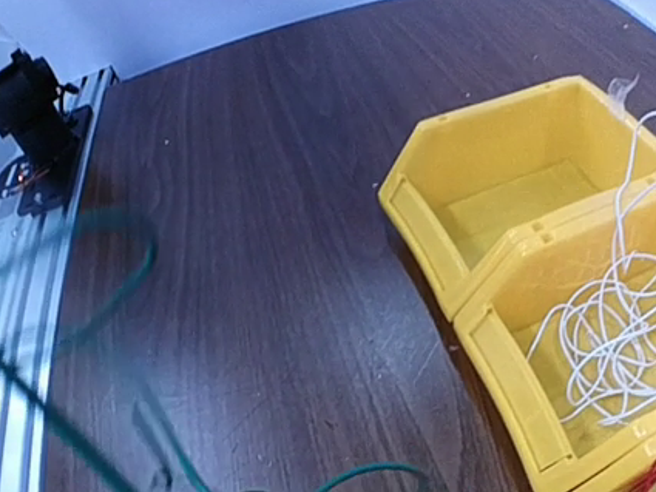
i need the depth for pixel <395, 201>
Use inches.
14.4 inches
Camera distance of pixel <238, 31> in inches?
28.3 inches
For the log: distance between pixel <395, 201> and pixel <344, 432> in inches?
6.3 inches
Between pixel <23, 117> and pixel <440, 239>, which is nearer the lens?
pixel <440, 239>
Which is at less depth: pixel <554, 283> or pixel <496, 212>?
pixel <554, 283>
